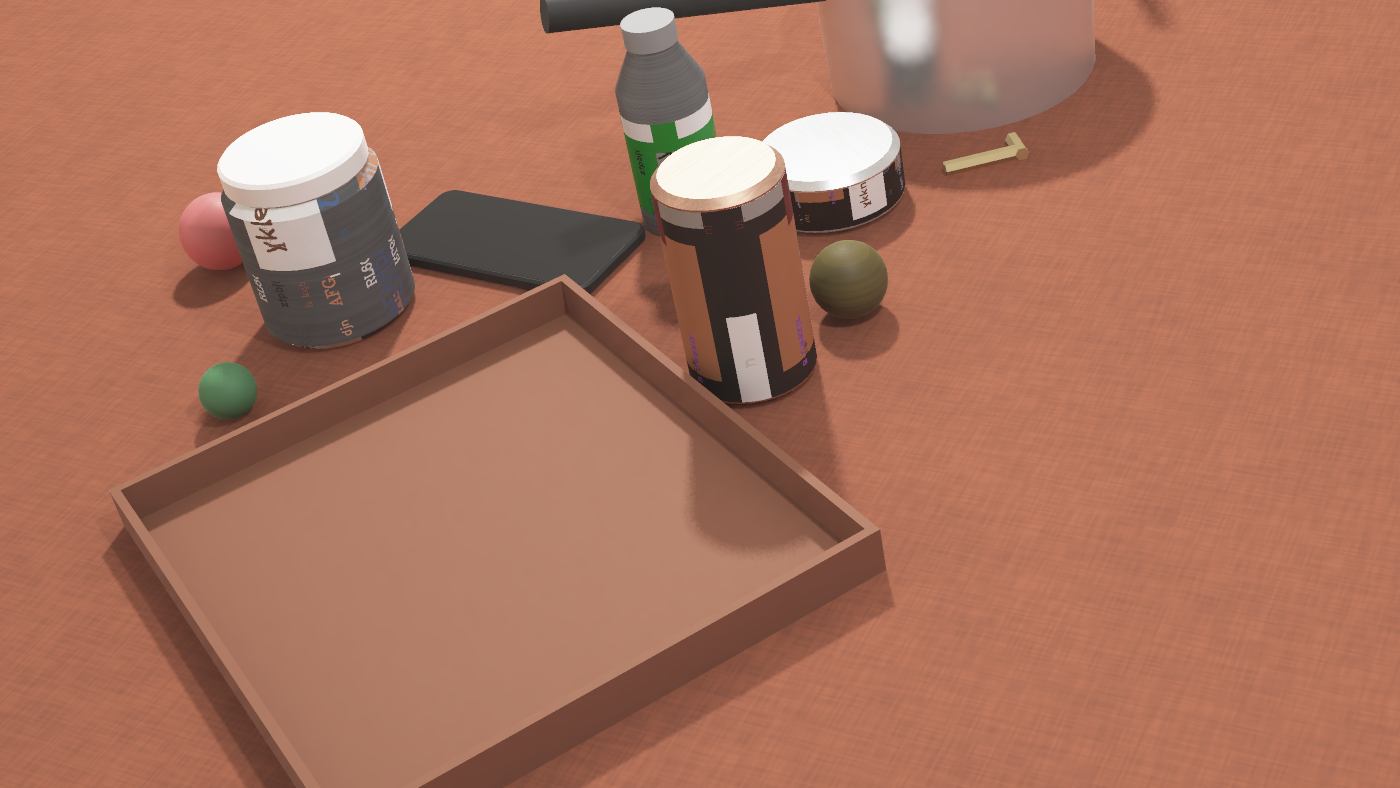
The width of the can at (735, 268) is 6.4 cm.
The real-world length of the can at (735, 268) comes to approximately 13.4 cm.
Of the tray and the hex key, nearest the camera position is the tray.
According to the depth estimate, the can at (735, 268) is 96.4 cm from the camera.
